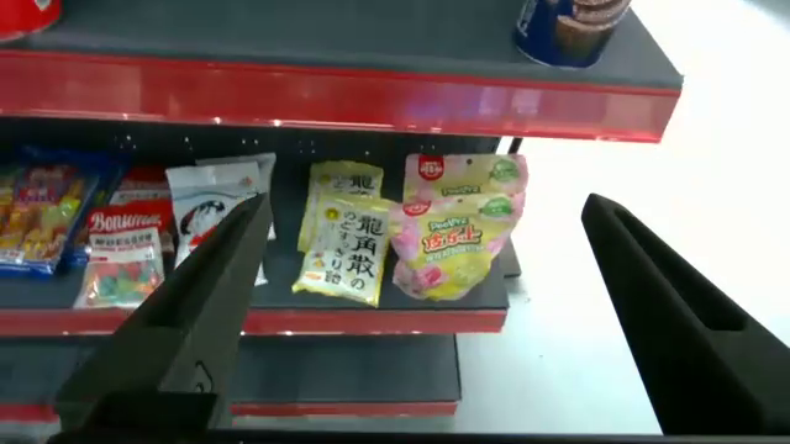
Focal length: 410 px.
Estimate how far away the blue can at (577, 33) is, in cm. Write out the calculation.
Real size ~ 6.2 cm
Endpoints: (515, 33), (611, 33)
Apparent size = 611 - 515 = 96 px
Distance from the camera = focal length * real size / apparent size = 410 * 6.2 / 96 = 26.5 cm
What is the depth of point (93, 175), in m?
0.673
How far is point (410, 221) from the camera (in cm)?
51.8
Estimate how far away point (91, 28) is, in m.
0.267
